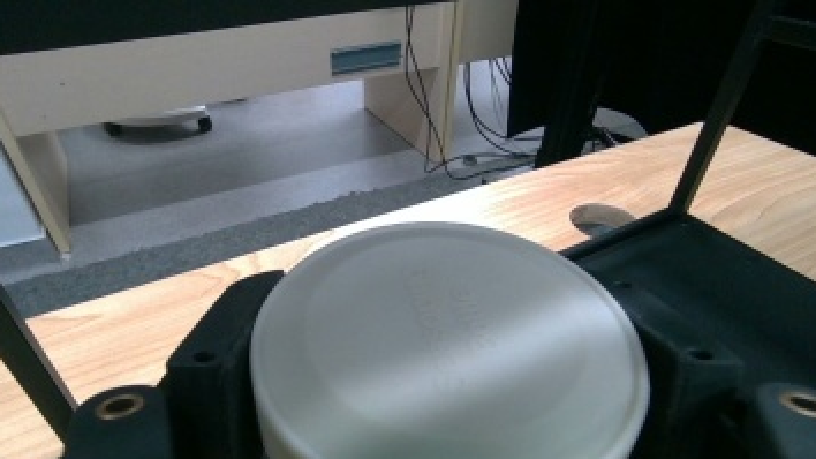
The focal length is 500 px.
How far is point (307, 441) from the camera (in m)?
0.063
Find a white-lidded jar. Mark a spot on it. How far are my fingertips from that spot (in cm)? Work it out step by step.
Where the fingertips would meet: pixel (418, 311), depth ≈ 11.4 cm
White-lidded jar: pixel (448, 363), depth ≈ 7.1 cm
Ahead = object depth − fingertip depth = 7.1 − 11.4 = -4.3 cm
Right of the fingertips ≈ 0.1 cm
Down from the fingertips ≈ 0.5 cm
Distance = √(ahead² + right² + down²) = √((-4.3)² + 0.1² + 0.5²) = 4.3 cm
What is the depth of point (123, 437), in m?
0.061
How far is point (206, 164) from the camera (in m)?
1.918
